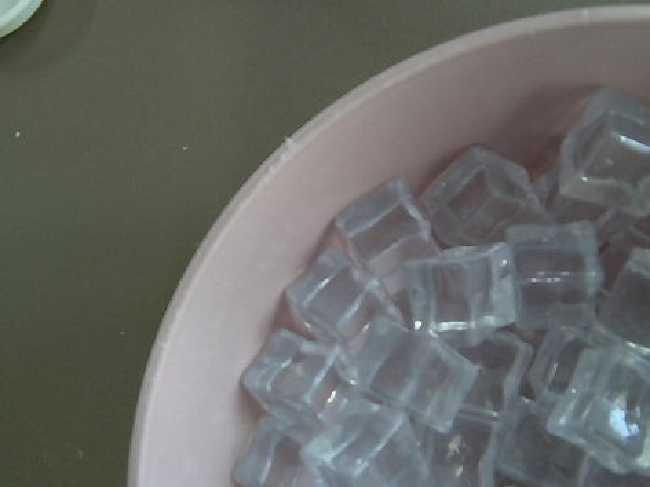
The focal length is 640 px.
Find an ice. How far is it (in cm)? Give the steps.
Position in the image: (555, 267)
Edge pixels: (552, 226), (559, 323)
Size in pixels = sqrt((559 - 552)^2 + (323 - 226)^2) = 97 px
Actual size ≈ 2.6 cm
Distance = focal length * actual size / size in pixels = 640 * 2.6 / 97 = 17.2 cm
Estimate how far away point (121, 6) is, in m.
0.271
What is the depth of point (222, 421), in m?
0.164
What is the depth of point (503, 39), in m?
0.138
